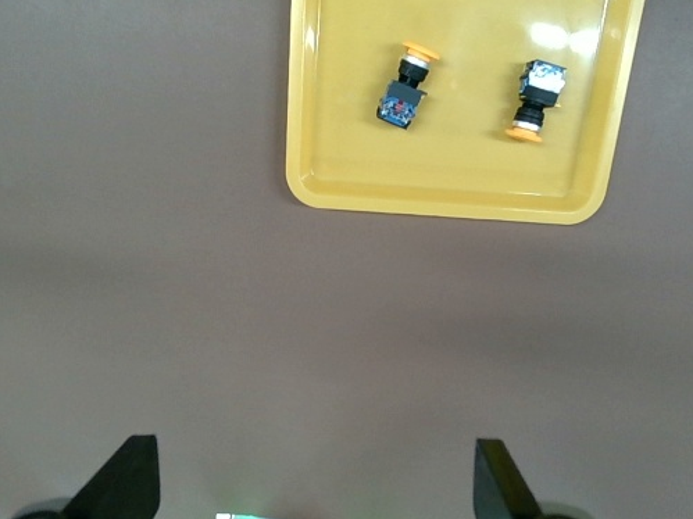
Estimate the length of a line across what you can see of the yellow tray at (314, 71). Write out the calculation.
Real size ≈ 33.4 cm
Opposite edges: (290, 62), (625, 88)
Size in pixels = √((625 − 290)² + (88 − 62)²) = 336 px
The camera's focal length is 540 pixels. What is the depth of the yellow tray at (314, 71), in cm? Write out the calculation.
Distance = focal length × real size / size in pixels = 540 × 33.4 / 336 = 53.7 cm
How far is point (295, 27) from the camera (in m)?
0.510
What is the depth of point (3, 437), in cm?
66.3
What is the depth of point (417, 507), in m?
0.702
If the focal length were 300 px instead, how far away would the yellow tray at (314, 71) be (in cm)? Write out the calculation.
Distance = focal length × real size / size in pixels = 300 × 33.4 / 336 = 29.8 cm
